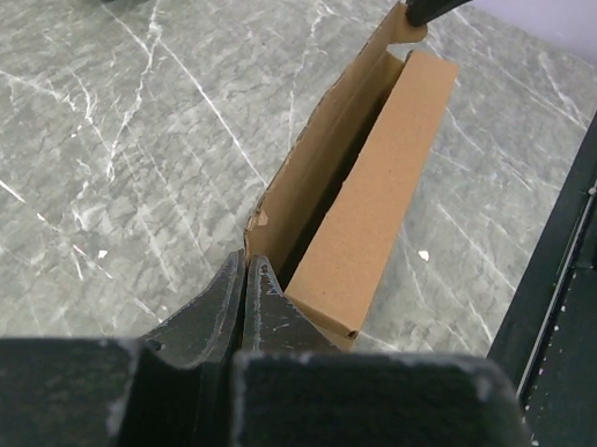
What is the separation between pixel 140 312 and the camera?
296 mm

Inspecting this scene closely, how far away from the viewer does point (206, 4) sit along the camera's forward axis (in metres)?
0.514

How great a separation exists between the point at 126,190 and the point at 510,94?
0.429 metres

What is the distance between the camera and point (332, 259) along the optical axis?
0.174 metres

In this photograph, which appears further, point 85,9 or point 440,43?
point 440,43

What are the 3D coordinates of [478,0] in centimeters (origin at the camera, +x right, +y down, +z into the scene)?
(25.5, -31.7, 64.6)

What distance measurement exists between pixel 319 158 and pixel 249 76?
0.914 feet

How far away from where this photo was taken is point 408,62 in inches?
10.66

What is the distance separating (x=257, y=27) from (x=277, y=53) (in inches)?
2.03

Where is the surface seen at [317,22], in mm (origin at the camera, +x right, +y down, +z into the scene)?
(22, -239, 533)

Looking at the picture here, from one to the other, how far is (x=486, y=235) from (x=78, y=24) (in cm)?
44.9

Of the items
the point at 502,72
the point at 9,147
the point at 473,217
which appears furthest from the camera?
the point at 502,72

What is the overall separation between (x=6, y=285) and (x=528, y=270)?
1.290 feet

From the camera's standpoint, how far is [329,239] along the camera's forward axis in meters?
0.180

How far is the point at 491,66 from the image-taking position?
1.794ft

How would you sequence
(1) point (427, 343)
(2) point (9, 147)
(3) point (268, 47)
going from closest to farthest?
(1) point (427, 343), (2) point (9, 147), (3) point (268, 47)

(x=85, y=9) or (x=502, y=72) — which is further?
(x=502, y=72)

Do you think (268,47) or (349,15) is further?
(349,15)

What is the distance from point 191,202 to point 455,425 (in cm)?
33.5

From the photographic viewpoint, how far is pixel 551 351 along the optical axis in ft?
1.110

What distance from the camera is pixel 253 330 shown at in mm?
86

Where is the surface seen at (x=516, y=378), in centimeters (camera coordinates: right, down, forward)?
(15.2, 10.8, 32.7)

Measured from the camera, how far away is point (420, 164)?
0.709 ft
